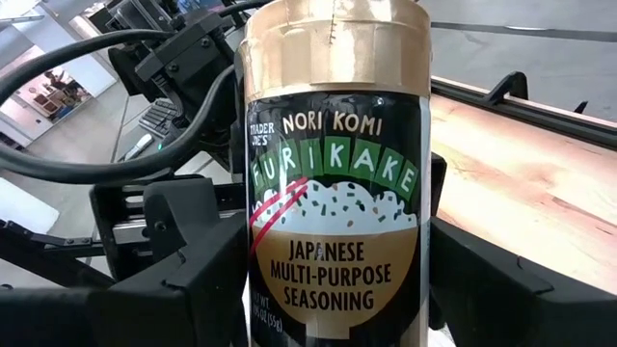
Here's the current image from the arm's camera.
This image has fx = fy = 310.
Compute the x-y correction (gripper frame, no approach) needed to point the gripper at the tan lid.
7 mm to the left and 59 mm up, then it's aligned.
